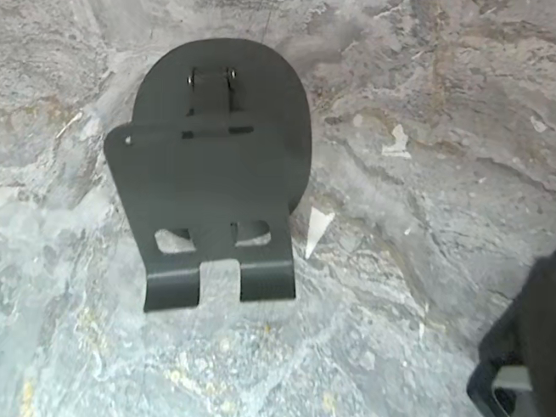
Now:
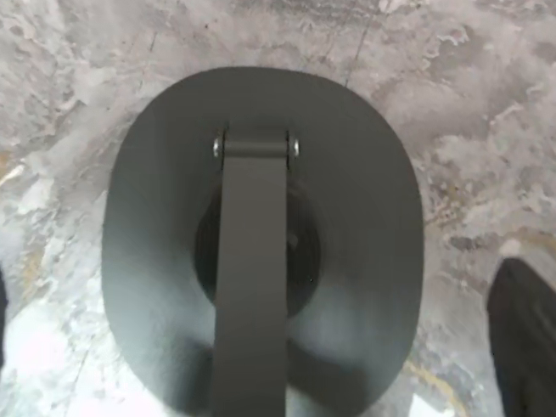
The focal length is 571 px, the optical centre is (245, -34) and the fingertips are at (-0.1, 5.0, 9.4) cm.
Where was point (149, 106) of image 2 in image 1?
[152, 69]
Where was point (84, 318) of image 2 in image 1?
[119, 194]
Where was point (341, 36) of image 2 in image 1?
[257, 16]
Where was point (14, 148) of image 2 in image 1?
[75, 103]
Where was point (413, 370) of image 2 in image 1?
[310, 194]
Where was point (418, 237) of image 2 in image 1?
[307, 120]
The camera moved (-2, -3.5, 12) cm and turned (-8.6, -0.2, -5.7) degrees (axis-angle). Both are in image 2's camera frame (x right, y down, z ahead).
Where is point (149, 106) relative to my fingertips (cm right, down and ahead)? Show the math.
Match in image 1: (152, 69)
Lens distortion: small
Corrected for the turn = (152, 69) rotated by (8.6, 0.2, 5.7) degrees = (150, -27)
Disparity in y = -27 - 106 = -133 px
Pixels from centre = -27 - (-34) = 7 px
Depth = (focal length * move down - pixels from centre * move ahead) / disparity = (571 * (-3.5) - 7 * 12) / (-133) = (-1998.5 - 84) / (-133) = -2082.5 / (-133) = 15.7 cm
Right of the camera ~ -2.6 cm
Down from the camera ~ 3.6 cm
From the fingertips = (right, down, depth) - fingertips = (-2.6, 3.6, 15.7) - (-0.1, 5.0, 9.4) = (-2.5, -1.4, 6.3) cm
Would closing now pinch that exact spot? no
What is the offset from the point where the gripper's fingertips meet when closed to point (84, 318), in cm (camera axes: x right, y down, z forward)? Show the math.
Match in image 1: (119, 194)
Lens distortion: small
Corrected for the turn = (119, 194) rotated by (8.6, 0.2, 5.7) degrees = (110, 87)
Disparity in y = 87 - 318 = -231 px
Pixels from centre = 87 - (-34) = 121 px
Depth = (focal length * move down - pixels from centre * move ahead) / disparity = (571 * (-3.5) - 121 * 12) / (-231) = (-1998.5 - 1452) / (-231) = -3450.5 / (-231) = 14.9 cm
Right of the camera ~ -4.2 cm
Down from the camera ~ 8.6 cm
From the fingertips = (right, down, depth) - fingertips = (-4.2, 8.6, 14.9) - (-0.1, 5.0, 9.4) = (-4.1, 3.6, 5.5) cm
Would closing now pinch that exact spot? no
